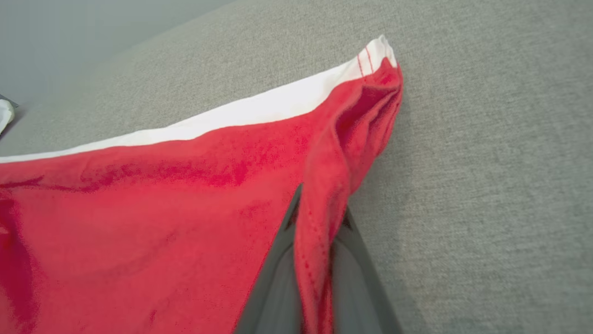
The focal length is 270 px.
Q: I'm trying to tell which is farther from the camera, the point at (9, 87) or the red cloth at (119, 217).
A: The point at (9, 87)
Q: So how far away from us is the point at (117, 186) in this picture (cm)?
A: 17.8 centimetres
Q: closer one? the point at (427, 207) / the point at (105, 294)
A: The point at (427, 207)
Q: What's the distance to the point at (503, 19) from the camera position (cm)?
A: 14.9 centimetres
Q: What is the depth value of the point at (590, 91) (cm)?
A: 11.5 centimetres
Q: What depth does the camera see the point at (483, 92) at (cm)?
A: 13.4 centimetres
